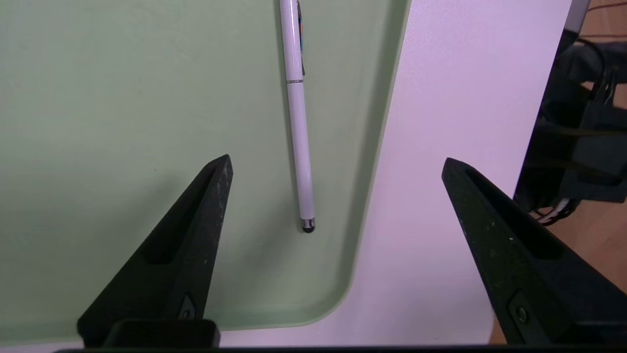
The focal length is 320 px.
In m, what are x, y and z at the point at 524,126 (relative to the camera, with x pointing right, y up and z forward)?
(0.163, 0.040, 0.241)

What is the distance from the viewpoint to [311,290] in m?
0.216

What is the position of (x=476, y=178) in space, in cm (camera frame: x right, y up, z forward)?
(5.6, 0.0, 10.8)

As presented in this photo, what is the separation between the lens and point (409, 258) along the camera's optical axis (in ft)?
0.778

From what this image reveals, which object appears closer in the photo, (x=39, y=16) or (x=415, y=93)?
(x=39, y=16)

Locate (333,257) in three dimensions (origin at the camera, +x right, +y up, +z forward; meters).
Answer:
(0.014, -0.053, 0.215)

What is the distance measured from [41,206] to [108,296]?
129 mm

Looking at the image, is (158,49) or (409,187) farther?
(409,187)

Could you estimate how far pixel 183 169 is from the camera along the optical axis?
17.2 cm

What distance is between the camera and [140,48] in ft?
0.504

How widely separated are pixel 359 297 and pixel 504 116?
17.2 cm

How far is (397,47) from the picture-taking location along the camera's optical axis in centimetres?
18.9

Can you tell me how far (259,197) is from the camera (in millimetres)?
189

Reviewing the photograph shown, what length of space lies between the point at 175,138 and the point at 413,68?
5.91 inches

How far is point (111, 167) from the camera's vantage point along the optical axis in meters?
0.162

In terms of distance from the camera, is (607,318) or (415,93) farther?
(415,93)

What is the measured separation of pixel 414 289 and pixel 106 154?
8.92 inches

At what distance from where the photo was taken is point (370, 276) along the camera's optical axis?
0.230m

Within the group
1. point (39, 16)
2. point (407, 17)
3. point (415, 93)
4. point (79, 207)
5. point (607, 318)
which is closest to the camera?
point (607, 318)

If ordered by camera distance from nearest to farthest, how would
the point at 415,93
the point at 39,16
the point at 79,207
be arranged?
the point at 39,16
the point at 79,207
the point at 415,93

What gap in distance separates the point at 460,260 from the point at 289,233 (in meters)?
0.148

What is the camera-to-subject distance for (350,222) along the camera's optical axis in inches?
8.31

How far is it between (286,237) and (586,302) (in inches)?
6.05
